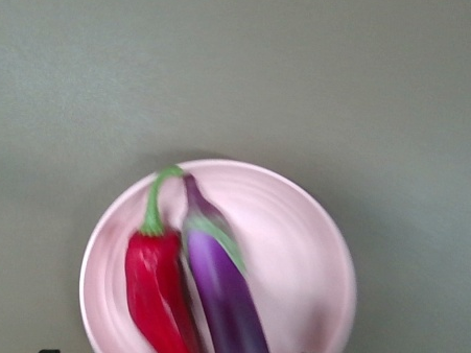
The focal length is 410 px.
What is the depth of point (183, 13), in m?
0.28
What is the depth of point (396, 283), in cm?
32.0
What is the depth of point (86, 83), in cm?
29.3
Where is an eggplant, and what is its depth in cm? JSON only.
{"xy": [237, 334], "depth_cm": 26.9}
